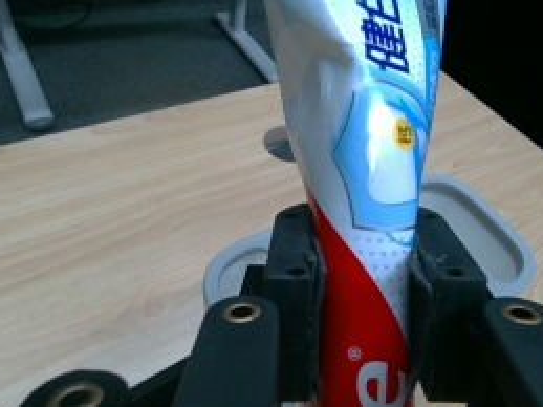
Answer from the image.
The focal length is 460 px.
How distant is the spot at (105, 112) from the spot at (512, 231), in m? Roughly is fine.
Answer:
Approximately 1.31 m.
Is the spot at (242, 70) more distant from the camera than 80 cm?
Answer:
Yes
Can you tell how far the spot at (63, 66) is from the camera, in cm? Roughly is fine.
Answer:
147 cm or so.
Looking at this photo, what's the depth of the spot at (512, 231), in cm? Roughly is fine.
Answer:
That's 21 cm.
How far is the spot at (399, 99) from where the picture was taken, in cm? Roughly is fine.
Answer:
About 8 cm from the camera.
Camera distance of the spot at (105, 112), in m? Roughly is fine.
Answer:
It's 1.35 m away.
